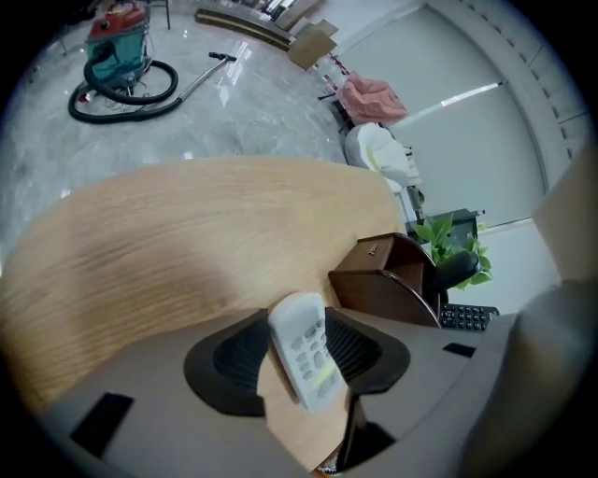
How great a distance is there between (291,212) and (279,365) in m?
0.14

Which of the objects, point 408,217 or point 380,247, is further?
point 408,217

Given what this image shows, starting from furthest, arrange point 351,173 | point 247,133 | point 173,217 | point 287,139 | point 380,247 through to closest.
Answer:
point 287,139
point 247,133
point 351,173
point 380,247
point 173,217

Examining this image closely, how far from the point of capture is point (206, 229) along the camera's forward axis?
0.09 meters

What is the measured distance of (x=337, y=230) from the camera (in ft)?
0.61

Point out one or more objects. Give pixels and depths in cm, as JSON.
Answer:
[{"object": "white remote", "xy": [306, 358], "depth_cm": 10.3}]

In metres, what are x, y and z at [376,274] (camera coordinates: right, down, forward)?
(0.070, 0.030, 0.115)

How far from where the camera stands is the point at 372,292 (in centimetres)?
12.5

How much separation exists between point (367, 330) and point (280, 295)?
75 millimetres

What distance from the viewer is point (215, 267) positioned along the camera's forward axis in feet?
0.30

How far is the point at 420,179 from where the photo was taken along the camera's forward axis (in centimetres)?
145.1

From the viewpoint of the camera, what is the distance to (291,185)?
0.15 meters

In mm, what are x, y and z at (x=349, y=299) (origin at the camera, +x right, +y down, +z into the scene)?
(59, 66, 148)

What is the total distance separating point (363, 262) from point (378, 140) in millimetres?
1883

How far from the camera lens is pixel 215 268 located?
90 millimetres

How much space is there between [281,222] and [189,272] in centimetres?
8.6

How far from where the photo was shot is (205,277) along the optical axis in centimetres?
8.5

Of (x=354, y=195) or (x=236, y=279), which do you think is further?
(x=354, y=195)
